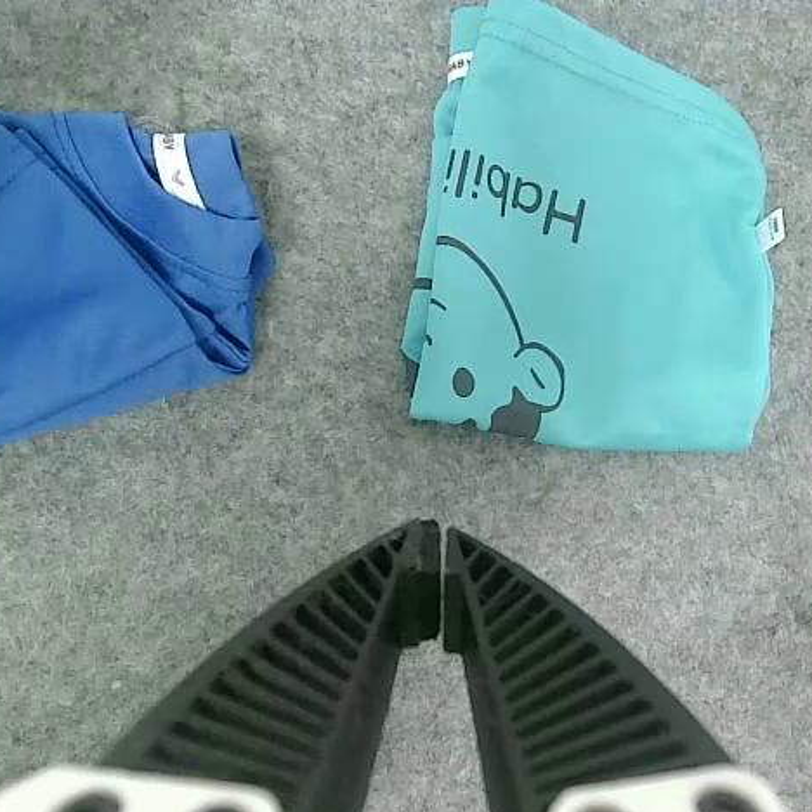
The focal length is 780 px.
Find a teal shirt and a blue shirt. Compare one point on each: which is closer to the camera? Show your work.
Teal shirt: at (599, 261), depth ~ 32.4 cm
Blue shirt: at (45, 280), depth ~ 25.8 cm
Depths: 25.8 < 32.4
Closer: blue shirt
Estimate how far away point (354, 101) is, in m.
0.318
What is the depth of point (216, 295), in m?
0.272
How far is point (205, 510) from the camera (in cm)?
28.5
